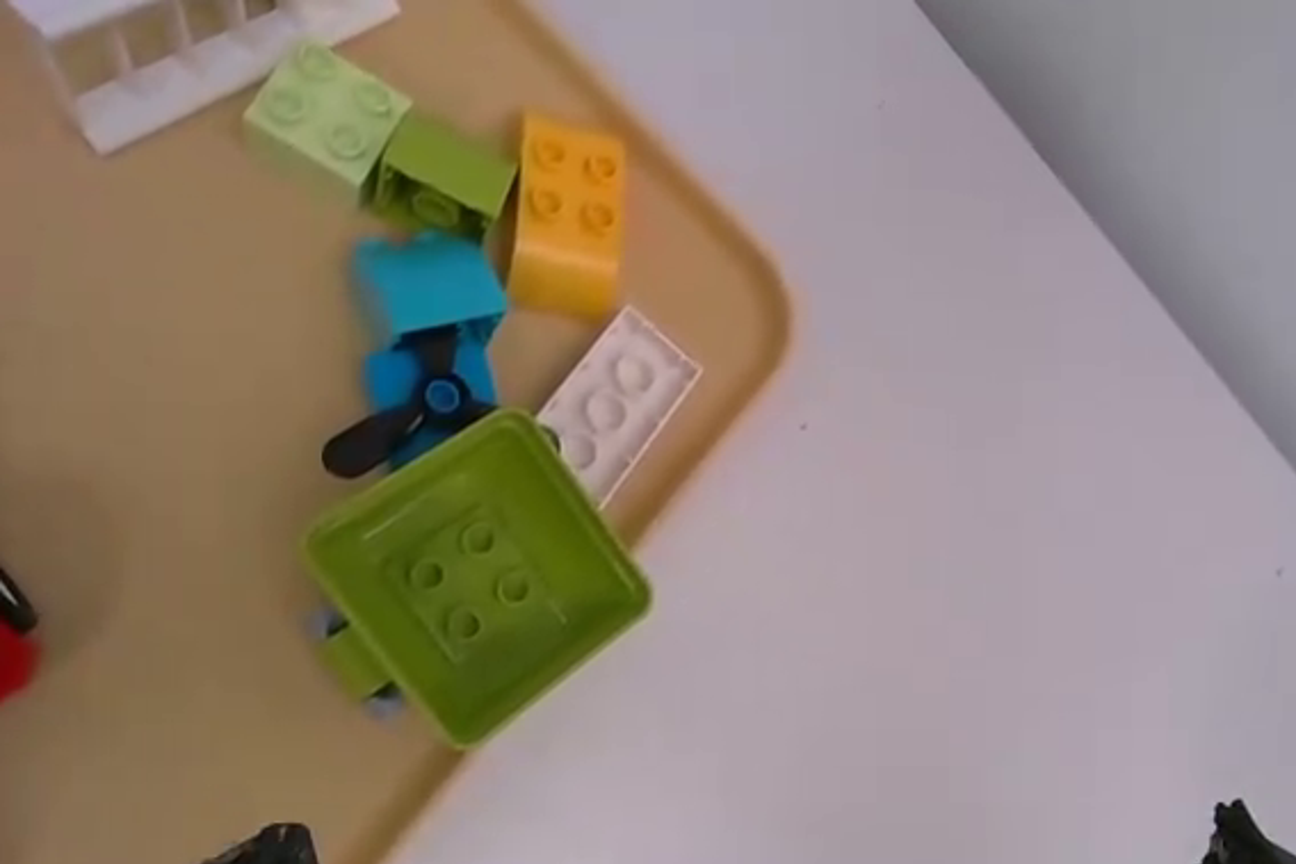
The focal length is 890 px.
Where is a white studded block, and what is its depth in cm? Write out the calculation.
Pixel: (617, 409)
Opposite edges: (573, 370), (654, 436)
Span in the image = sqrt((654 - 573)^2 + (436 - 370)^2) = 104 px
True span ≈ 3.2 cm
Distance from the camera = focal length * true span / span in the image = 890 * 3.2 / 104 = 27.4 cm
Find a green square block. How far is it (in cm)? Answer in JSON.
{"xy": [473, 584], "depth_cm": 23.8}
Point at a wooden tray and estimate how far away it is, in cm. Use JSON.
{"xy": [742, 242], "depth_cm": 30.8}
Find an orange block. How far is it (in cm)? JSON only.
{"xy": [567, 219], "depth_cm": 26.8}
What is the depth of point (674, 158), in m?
0.299
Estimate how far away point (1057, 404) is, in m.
0.377
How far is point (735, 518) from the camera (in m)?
0.303
